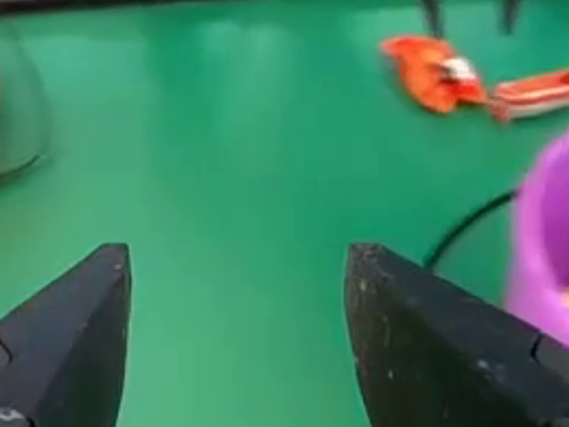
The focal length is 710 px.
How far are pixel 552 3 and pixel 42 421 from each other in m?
0.643

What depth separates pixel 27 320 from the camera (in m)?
0.075

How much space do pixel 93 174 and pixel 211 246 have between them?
110 millimetres

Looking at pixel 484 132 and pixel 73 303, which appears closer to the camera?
pixel 73 303

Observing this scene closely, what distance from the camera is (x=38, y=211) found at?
483 millimetres

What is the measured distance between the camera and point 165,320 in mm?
435

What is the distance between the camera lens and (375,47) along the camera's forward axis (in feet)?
1.945

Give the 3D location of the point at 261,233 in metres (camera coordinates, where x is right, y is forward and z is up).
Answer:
(-0.017, 0.478, -0.013)

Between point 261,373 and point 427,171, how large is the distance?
18.9 centimetres

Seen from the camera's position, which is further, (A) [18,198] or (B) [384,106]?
(B) [384,106]

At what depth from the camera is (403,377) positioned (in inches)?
3.47

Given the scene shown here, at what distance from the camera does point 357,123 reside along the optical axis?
0.540 m

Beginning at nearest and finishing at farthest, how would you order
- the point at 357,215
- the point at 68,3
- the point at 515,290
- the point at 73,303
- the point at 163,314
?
the point at 73,303, the point at 515,290, the point at 163,314, the point at 357,215, the point at 68,3

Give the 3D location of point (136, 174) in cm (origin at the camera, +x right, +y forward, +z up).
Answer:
(-10.8, 50.7, 2.8)

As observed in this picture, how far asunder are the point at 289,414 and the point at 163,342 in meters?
0.084

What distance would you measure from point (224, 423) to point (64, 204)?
193 mm

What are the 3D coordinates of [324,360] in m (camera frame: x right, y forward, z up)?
(0.020, 0.425, -0.083)

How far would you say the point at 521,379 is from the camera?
70 millimetres

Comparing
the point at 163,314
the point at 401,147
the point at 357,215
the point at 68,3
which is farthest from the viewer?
the point at 68,3

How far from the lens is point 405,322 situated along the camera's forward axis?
0.282 feet

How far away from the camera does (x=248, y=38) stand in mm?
600

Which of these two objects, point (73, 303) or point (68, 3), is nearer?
point (73, 303)
